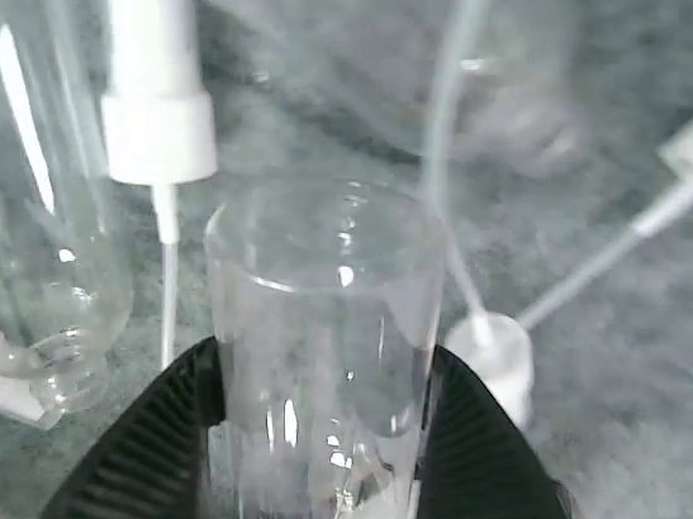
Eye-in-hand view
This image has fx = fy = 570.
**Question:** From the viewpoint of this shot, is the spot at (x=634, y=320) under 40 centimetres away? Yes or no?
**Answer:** yes

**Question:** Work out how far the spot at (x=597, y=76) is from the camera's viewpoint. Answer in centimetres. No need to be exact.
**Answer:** 14 centimetres

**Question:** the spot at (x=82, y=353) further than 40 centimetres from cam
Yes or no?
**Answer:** no

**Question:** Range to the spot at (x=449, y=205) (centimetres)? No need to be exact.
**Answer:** 16 centimetres

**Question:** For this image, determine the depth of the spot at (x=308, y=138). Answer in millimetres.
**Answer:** 147 millimetres

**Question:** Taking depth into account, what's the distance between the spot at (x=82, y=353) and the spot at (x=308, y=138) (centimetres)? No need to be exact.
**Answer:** 10 centimetres

